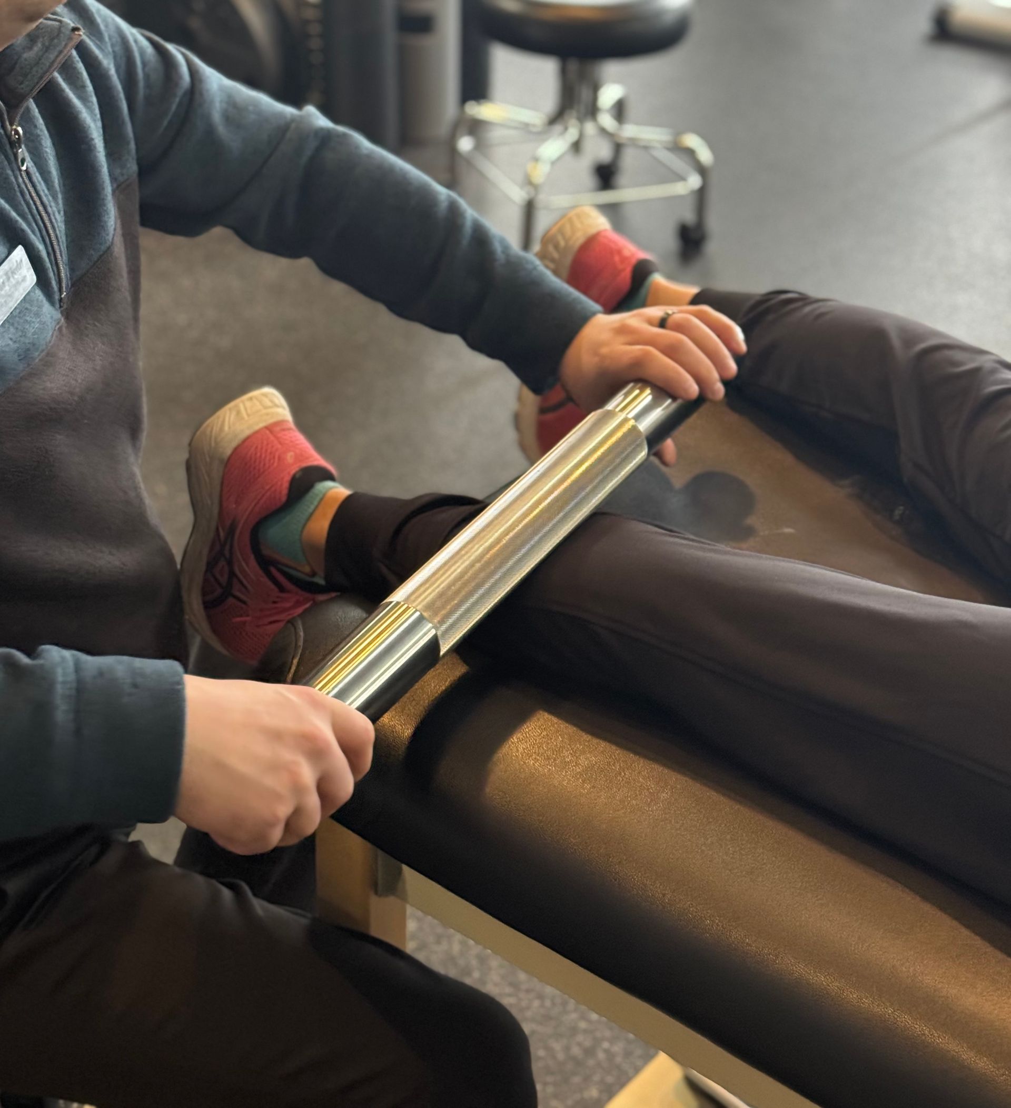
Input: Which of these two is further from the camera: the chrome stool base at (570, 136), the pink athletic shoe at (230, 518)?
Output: chrome stool base
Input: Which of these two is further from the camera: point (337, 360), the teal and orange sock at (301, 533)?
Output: point (337, 360)
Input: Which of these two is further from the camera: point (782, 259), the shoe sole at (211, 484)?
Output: point (782, 259)
